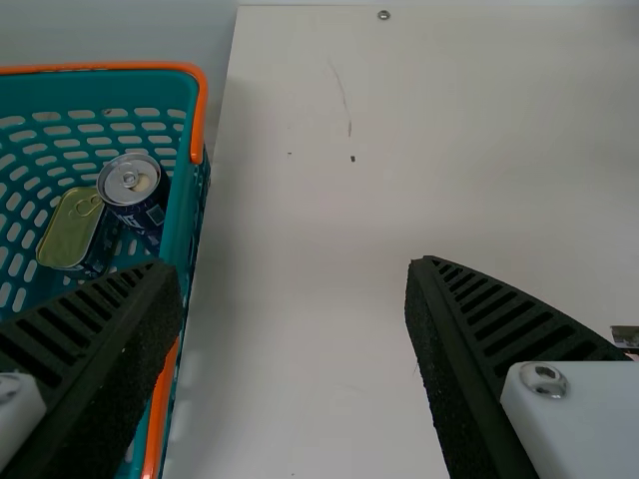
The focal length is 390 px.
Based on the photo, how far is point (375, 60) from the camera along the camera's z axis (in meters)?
0.414

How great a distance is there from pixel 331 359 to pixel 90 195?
0.357 m

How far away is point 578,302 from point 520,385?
28.5 centimetres

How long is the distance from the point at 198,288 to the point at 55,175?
288mm

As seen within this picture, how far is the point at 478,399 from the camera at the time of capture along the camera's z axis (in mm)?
71

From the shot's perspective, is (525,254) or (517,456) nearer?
(517,456)

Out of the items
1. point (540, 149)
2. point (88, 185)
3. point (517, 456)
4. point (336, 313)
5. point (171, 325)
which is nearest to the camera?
point (517, 456)

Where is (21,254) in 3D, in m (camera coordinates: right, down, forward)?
(-0.327, 0.024, 0.423)

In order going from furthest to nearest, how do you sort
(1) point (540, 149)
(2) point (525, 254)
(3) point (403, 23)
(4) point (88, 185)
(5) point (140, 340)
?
(4) point (88, 185) > (3) point (403, 23) > (1) point (540, 149) > (2) point (525, 254) > (5) point (140, 340)

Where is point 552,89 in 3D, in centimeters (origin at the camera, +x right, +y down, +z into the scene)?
(23.9, -14.7, 39.4)

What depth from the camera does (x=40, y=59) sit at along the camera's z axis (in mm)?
524

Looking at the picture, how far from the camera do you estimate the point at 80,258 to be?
41.1 cm

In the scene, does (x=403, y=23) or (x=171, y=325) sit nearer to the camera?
(x=171, y=325)

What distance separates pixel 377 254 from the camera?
31.4cm

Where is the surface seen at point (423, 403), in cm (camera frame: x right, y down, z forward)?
(7.1, 11.6, 26.4)

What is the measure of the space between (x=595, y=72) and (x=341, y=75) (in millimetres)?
266

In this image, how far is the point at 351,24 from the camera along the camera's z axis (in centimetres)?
44.1

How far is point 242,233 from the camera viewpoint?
32.4cm

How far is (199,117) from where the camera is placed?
298mm

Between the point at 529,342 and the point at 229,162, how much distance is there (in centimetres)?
31.8

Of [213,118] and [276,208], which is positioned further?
[213,118]

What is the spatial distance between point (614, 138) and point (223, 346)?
39.9 centimetres

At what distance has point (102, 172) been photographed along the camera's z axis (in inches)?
13.35
